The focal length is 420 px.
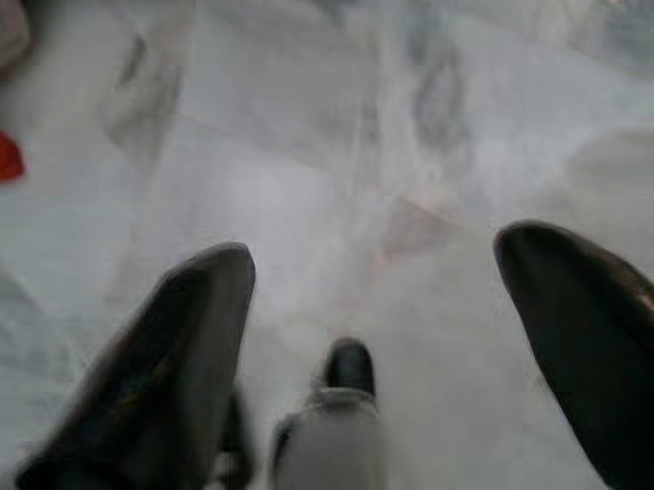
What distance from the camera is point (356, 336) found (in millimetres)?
630

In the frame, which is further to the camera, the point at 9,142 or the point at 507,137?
the point at 9,142

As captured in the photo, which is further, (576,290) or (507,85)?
(507,85)

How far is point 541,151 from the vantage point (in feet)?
2.038

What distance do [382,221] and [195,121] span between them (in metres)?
0.356

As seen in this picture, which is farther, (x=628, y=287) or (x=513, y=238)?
(x=513, y=238)

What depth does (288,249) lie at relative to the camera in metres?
0.653

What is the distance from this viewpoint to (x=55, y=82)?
82.2cm

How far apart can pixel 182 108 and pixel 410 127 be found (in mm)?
387

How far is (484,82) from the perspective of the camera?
64.1 cm

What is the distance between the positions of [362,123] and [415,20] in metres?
0.189

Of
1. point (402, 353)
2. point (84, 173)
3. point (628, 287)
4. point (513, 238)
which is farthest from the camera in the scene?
point (84, 173)

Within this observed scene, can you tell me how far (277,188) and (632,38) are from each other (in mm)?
588

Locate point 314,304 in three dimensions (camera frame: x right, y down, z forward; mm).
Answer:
(-19, 97, 641)

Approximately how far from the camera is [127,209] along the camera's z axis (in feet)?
2.308

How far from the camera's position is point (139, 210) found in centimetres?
69.6

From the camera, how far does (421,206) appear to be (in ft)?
2.086

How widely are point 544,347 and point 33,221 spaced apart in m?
0.904

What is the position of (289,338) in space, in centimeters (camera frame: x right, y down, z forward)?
(-5.7, 15.0, 64.1)

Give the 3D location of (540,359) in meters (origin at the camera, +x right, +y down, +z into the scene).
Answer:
(0.046, 0.025, 0.089)

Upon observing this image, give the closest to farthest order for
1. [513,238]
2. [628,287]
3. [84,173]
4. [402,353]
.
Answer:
[628,287]
[513,238]
[402,353]
[84,173]

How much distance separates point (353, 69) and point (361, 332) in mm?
421

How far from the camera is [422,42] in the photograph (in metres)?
0.658
